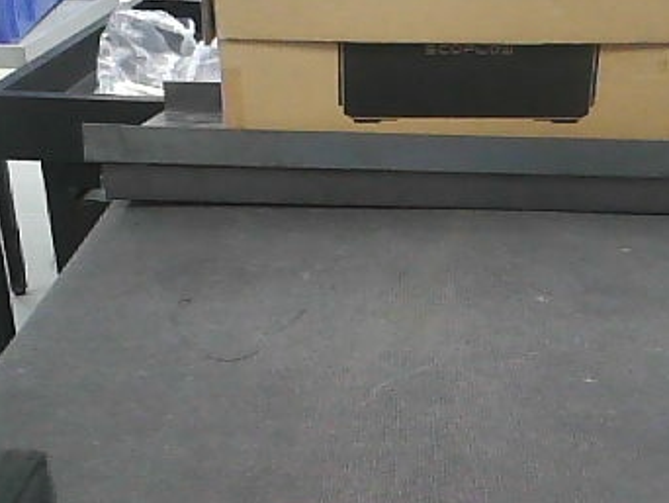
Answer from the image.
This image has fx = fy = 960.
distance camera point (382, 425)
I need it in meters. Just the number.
0.631

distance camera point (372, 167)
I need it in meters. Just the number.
0.907

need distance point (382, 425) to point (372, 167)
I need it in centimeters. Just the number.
33.7

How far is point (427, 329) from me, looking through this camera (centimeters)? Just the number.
73.7

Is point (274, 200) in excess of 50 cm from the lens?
Yes

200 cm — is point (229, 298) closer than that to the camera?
Yes

